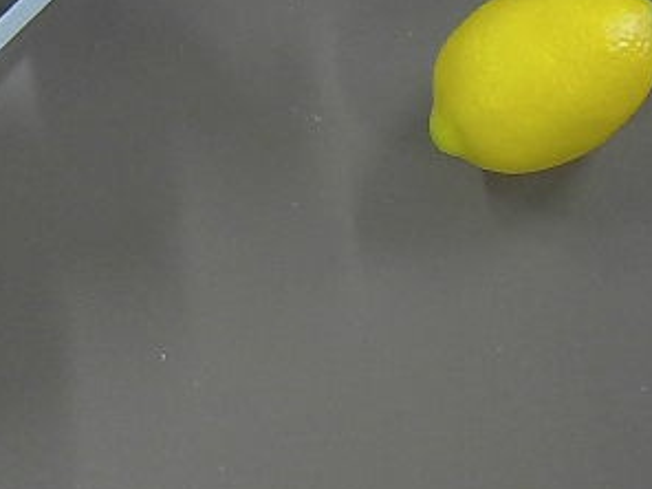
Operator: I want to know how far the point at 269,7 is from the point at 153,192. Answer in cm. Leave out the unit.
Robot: 8.8
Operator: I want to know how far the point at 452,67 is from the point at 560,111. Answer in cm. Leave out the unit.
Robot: 4.1
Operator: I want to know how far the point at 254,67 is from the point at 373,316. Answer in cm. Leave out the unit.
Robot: 11.1
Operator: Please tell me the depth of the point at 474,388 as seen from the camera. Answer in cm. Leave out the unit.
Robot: 37.8
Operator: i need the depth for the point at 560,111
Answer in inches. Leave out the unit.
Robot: 13.8
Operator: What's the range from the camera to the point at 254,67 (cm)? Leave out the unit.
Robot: 41.2
